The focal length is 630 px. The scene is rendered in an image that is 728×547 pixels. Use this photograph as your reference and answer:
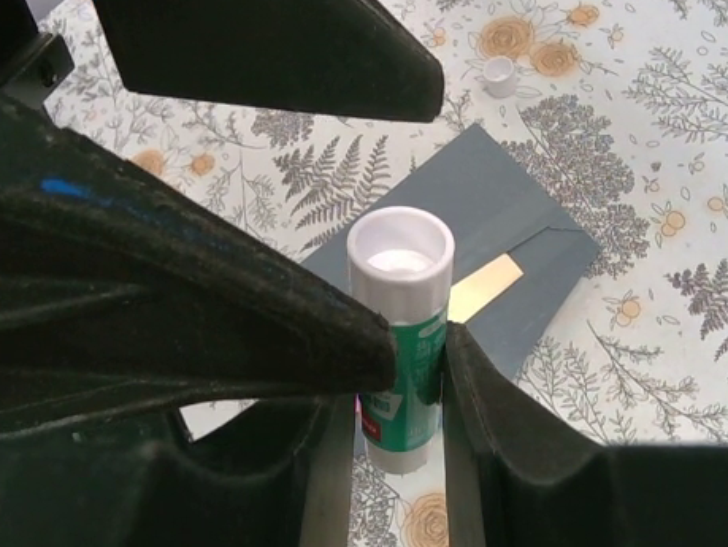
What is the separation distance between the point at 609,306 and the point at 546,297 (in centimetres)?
3.6

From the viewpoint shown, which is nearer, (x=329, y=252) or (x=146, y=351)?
(x=146, y=351)

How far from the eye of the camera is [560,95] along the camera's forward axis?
0.40 meters

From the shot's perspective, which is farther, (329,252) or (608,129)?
(329,252)

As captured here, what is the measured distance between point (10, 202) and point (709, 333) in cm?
34.6

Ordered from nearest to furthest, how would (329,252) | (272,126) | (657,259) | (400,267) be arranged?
(400,267) < (657,259) < (329,252) < (272,126)

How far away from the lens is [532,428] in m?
0.09

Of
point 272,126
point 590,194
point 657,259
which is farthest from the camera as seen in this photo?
point 272,126

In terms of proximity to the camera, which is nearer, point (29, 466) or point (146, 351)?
point (29, 466)

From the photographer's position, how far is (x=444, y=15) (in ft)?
1.51

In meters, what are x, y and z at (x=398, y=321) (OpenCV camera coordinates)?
(0.007, 0.009, 0.116)

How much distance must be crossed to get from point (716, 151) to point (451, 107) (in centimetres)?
17.4

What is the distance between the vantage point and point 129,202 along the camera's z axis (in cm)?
7.0

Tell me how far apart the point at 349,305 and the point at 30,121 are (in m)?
0.04

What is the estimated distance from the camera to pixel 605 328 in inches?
13.67

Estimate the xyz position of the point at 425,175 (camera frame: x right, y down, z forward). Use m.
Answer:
(0.042, -0.067, 0.421)

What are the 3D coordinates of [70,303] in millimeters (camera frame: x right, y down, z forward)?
(-35, 4, 77)

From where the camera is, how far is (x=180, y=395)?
0.09m

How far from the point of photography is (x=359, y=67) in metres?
0.13

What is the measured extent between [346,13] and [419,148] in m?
0.31

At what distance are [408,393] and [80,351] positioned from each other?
0.221 feet

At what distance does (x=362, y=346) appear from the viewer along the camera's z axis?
3.37 inches

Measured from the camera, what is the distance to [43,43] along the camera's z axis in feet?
0.47
